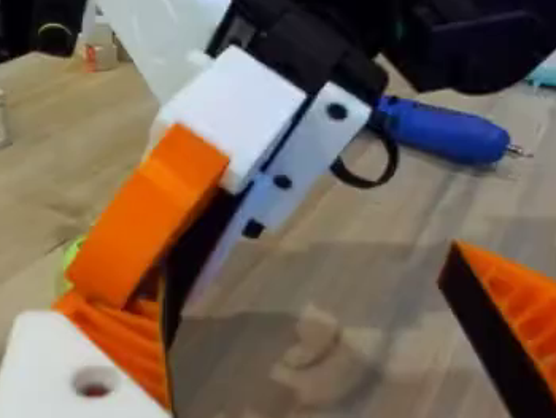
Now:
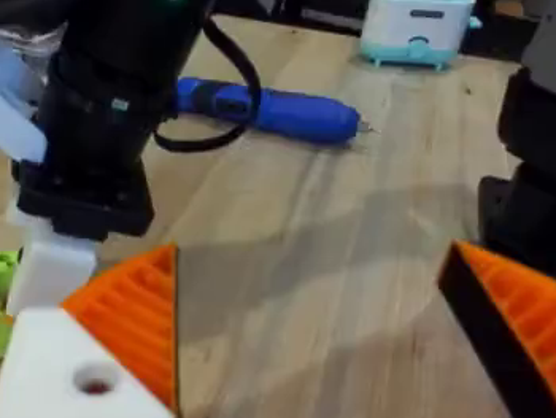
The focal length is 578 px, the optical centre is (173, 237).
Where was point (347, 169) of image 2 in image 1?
[488, 192]
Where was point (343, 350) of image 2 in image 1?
[463, 374]
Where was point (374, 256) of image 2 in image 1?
hidden
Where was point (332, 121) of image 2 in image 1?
[478, 141]
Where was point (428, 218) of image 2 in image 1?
out of view
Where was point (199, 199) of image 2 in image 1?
[326, 203]
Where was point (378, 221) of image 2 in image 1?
[518, 250]
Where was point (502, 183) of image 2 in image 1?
out of view
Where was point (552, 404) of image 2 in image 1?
on the gripper
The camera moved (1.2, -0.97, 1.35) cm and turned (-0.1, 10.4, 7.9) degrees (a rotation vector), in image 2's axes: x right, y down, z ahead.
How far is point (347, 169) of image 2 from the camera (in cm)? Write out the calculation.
Match in image 1: (488, 192)
Lens distortion: small
Corrected for the turn = (488, 192) rotated by (0.1, -10.4, -7.9) degrees = (355, 162)
Parallax in x = 355 − 347 = 8 px, too small to triangulate
Estimated depth ≈ 57.3 cm
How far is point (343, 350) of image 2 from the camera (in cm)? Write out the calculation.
Match in image 1: (463, 374)
Lens distortion: small
Corrected for the turn = (463, 374) rotated by (0.1, -10.4, -7.9) degrees = (356, 332)
Parallax in y = 332 − 350 = -18 px
Pixels from centre = 332 − 237 = 95 px
Depth = (focal length × move down − pixels from centre × move ahead) ÷ parallax = (578 × (-0.97) − 95 × 1.35) ÷ (-18) = (-560.66 − 128.25) ÷ (-18) = -688.91 ÷ (-18) = 38.3 cm
